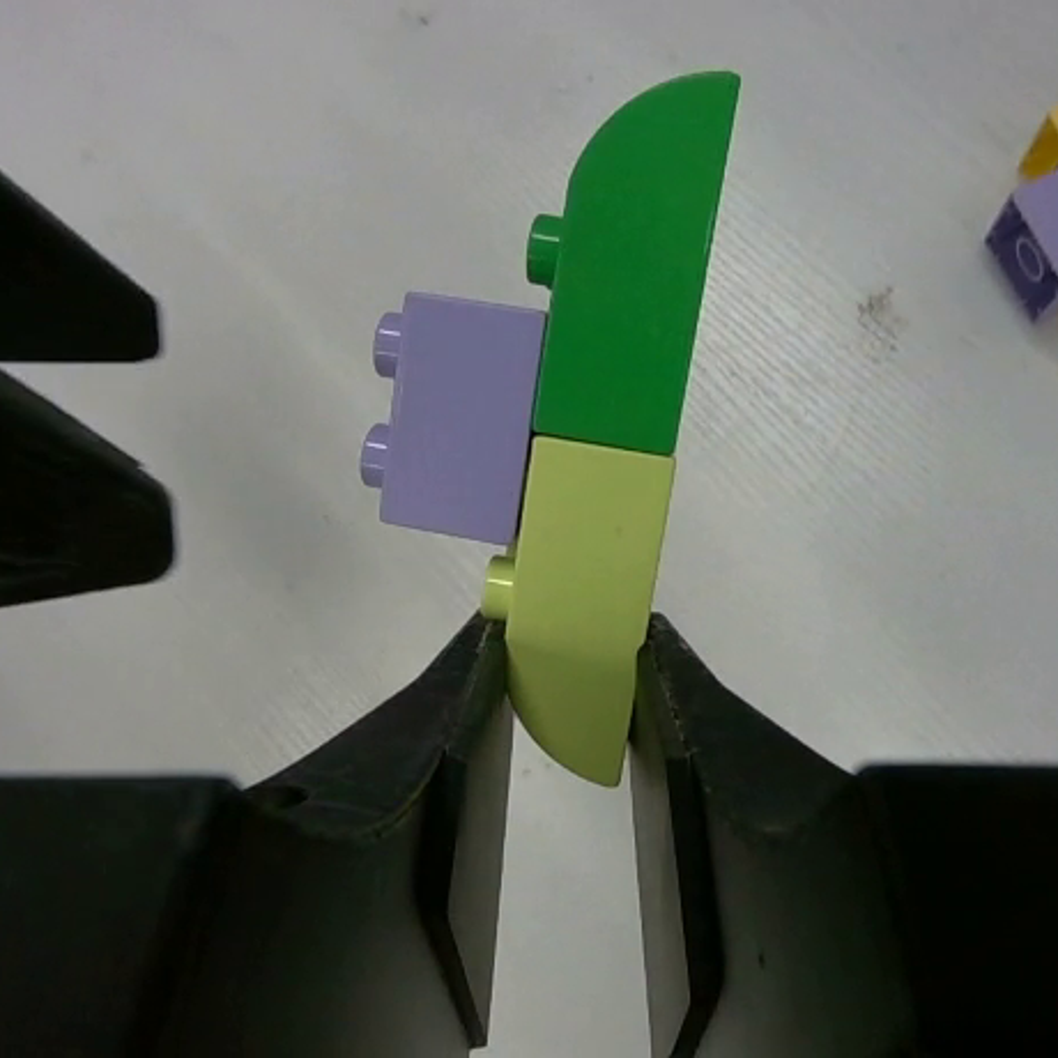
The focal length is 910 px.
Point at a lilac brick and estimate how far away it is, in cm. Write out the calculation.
Pixel: (458, 415)
Opposite edges: (432, 533), (465, 300)
Span in the image = sqrt((465 - 432)^2 + (533 - 300)^2) = 235 px
Physical span: about 3.1 cm
Depth = focal length * physical span / span in the image = 910 * 3.1 / 235 = 12.0 cm
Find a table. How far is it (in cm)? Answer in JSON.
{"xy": [189, 93], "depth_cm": 33.8}
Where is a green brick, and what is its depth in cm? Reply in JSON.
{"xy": [635, 277], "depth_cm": 11.4}
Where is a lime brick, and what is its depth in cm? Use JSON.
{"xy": [583, 610], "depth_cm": 12.3}
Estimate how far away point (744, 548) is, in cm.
27.5
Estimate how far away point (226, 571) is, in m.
0.308
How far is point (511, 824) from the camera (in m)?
0.278
